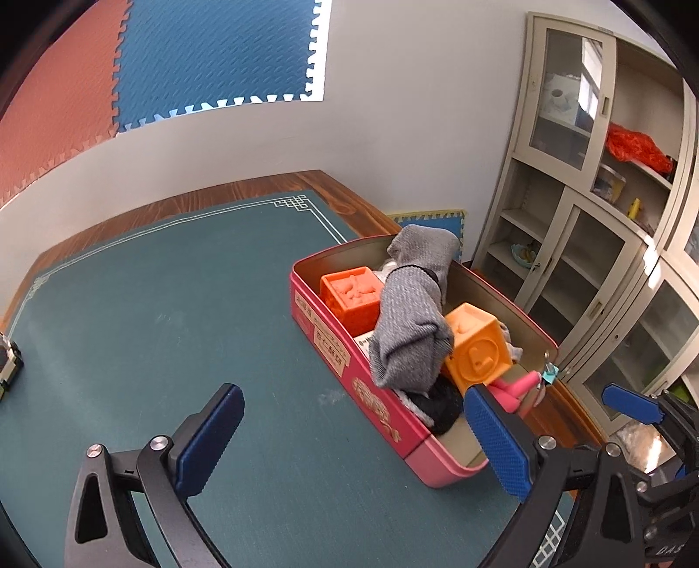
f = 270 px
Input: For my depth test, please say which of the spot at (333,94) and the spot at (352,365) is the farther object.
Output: Looks like the spot at (333,94).
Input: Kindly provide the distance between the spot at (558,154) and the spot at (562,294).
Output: They're about 75.1 cm apart.
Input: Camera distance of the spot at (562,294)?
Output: That's 115.0 cm.
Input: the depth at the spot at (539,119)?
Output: Somewhere near 79.1 cm.
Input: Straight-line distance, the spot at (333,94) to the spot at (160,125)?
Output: Just about 48.6 cm.
